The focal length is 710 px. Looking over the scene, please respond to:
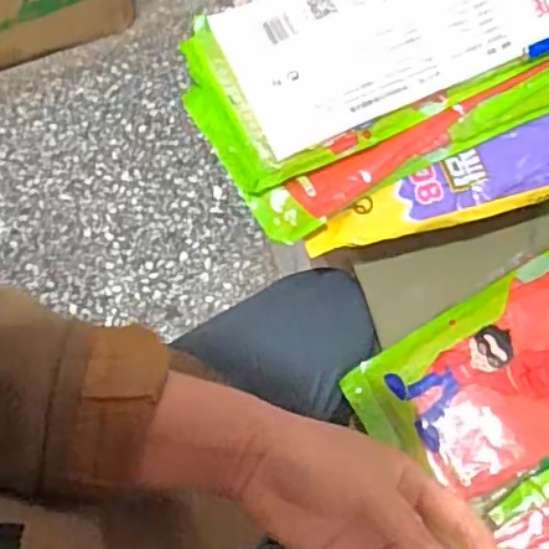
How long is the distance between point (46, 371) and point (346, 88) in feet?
1.06

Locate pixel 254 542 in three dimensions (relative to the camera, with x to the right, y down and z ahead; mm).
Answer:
(-11, 165, 460)

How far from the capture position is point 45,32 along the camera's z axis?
1.31 meters

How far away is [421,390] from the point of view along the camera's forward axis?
620 millimetres

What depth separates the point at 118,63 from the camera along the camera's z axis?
1.37m

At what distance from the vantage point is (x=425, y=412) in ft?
2.01

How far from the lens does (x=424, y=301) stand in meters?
0.66

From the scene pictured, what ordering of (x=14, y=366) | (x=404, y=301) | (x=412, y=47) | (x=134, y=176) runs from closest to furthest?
(x=14, y=366) → (x=412, y=47) → (x=404, y=301) → (x=134, y=176)

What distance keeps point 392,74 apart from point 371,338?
24.0 centimetres

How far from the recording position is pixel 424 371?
2.051 ft

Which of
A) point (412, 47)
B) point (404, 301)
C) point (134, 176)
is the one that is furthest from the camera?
point (134, 176)

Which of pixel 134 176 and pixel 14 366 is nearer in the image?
pixel 14 366

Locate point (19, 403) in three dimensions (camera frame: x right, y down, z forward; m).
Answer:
(-0.129, 0.064, 0.381)

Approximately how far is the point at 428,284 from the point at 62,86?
96.3 cm

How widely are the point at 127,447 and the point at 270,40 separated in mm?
348

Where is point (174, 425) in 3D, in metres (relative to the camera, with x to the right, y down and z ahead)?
(-0.053, 0.080, 0.394)

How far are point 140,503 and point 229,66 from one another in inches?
13.24

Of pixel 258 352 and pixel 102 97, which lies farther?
pixel 102 97

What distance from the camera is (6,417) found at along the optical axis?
38.2cm

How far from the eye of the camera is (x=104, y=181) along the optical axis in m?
1.27

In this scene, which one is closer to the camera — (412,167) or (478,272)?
(412,167)

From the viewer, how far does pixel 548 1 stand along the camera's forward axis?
1.957 ft

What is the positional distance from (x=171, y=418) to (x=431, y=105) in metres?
0.34
